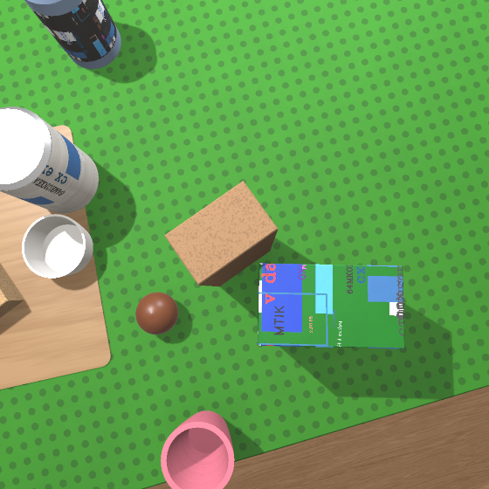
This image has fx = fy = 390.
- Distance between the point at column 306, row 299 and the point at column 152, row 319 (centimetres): 16.8
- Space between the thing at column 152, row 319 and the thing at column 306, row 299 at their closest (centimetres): 8.1
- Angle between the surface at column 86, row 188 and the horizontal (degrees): 90
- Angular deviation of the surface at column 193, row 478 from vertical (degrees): 8
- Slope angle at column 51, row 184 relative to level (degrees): 90
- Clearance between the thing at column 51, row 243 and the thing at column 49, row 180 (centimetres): 0.6
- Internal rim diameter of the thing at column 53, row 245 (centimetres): 6.1
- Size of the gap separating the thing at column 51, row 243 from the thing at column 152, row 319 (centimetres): 7.2
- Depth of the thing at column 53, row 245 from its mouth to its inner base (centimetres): 2.8
